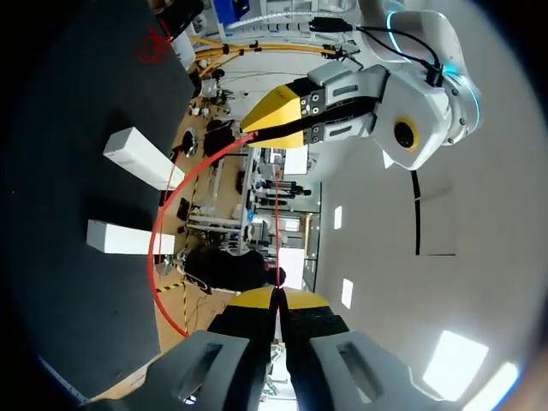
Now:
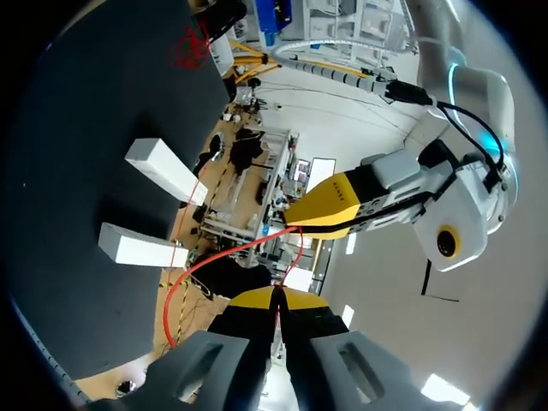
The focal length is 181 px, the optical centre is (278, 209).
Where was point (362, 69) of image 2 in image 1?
[324, 45]
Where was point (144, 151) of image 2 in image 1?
[120, 142]
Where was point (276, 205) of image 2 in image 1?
[257, 189]
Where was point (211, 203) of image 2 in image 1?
[193, 199]
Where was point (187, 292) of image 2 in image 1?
[185, 293]
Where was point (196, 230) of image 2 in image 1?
[183, 229]
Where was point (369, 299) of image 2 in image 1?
[365, 268]
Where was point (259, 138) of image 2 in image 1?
[229, 126]
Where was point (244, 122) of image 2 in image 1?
[213, 114]
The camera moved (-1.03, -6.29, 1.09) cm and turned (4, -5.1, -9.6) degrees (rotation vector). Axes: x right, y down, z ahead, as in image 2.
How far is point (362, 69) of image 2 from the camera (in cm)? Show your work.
Same point in image 1: (324, 45)
Lens distortion: too large to triangulate
Depth by eye ≈ 117.9 cm
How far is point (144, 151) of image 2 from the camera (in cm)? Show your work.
Same point in image 1: (120, 142)
Lens distortion: too large to triangulate
Depth by eye ≈ 30.4 cm
